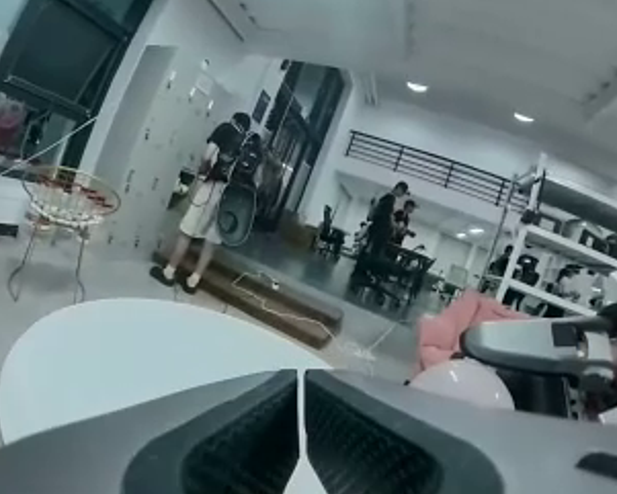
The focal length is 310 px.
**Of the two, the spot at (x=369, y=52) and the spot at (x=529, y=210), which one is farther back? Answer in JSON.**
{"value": "spot at (x=369, y=52)"}

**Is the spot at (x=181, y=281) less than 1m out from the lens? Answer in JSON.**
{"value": false}

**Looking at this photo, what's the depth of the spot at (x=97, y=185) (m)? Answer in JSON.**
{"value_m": 2.27}

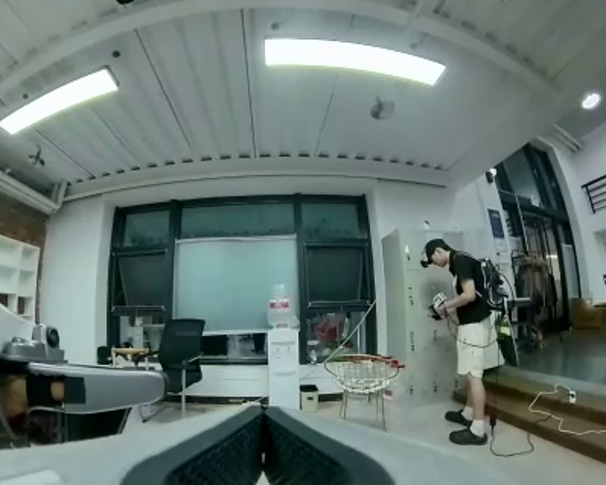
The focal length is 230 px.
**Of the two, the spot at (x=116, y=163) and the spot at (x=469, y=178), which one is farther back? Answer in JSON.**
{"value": "spot at (x=469, y=178)"}

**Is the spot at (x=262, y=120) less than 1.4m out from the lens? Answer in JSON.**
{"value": false}

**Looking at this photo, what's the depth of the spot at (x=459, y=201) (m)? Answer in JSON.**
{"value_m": 3.31}

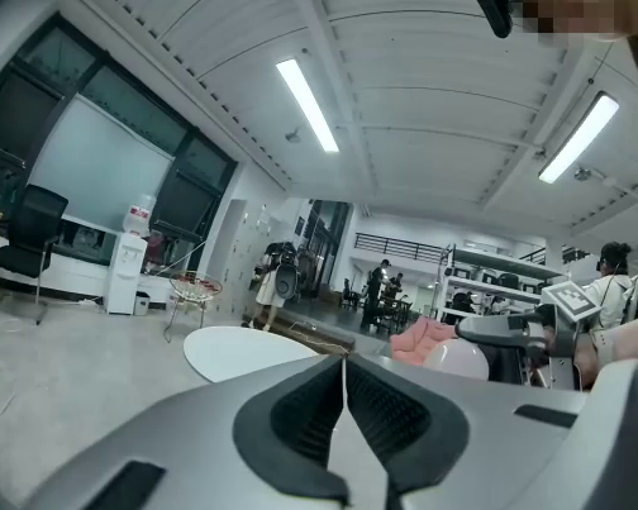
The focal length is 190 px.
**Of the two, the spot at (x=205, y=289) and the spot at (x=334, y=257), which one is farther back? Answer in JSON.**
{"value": "spot at (x=334, y=257)"}

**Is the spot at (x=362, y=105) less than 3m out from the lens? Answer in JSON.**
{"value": true}

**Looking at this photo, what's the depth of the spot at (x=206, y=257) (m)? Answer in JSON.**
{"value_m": 2.93}

